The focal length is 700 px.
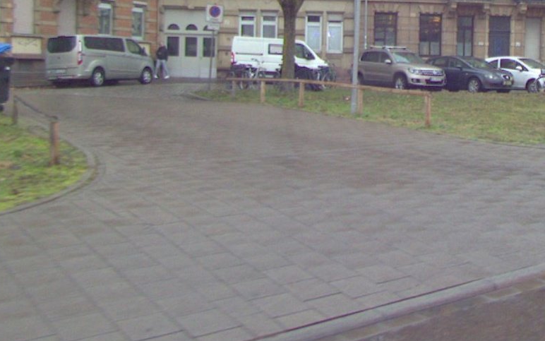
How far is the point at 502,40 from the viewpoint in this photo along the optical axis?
3704 cm

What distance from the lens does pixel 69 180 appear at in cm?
803

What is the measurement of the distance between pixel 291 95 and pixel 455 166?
13222mm

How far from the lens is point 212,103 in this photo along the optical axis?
18864mm

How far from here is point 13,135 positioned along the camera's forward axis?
11.5 m

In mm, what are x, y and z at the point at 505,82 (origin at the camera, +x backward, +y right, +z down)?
(-24158, 8318, -2965)

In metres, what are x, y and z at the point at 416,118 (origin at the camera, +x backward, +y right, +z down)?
(-14.53, 3.04, -1.03)

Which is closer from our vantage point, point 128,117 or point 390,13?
point 128,117

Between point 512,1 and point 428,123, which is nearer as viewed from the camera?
point 428,123

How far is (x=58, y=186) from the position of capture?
7.66 meters

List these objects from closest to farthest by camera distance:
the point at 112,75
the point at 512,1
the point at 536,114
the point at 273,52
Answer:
1. the point at 536,114
2. the point at 112,75
3. the point at 273,52
4. the point at 512,1

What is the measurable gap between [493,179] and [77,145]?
19.9 feet

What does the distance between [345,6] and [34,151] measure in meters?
28.8

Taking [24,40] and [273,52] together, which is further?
[273,52]

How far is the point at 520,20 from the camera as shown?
36.7m

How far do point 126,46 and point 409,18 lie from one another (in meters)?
15.5

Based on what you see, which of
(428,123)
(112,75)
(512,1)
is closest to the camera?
(428,123)

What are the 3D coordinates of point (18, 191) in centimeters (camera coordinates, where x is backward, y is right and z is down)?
(-740, -246, 17)

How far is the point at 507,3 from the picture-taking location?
120ft

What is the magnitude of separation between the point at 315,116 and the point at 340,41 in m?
22.9

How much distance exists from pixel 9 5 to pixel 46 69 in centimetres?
331

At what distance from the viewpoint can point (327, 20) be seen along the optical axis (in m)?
37.0

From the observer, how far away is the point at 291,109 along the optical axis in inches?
640
